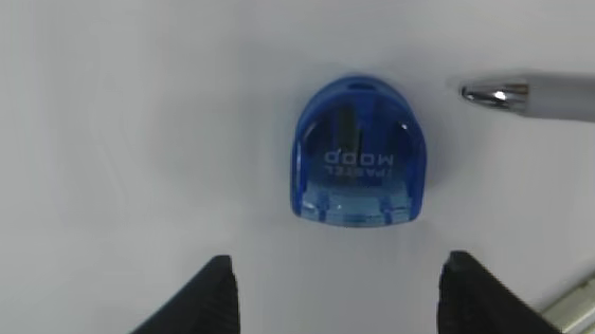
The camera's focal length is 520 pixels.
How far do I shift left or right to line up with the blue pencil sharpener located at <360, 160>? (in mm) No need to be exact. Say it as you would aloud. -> Right: seven millimetres
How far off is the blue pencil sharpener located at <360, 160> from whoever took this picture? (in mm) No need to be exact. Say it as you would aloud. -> One hundred thirty-four millimetres
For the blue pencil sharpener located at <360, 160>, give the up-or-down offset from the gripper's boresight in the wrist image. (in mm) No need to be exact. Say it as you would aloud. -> Up: eighteen millimetres
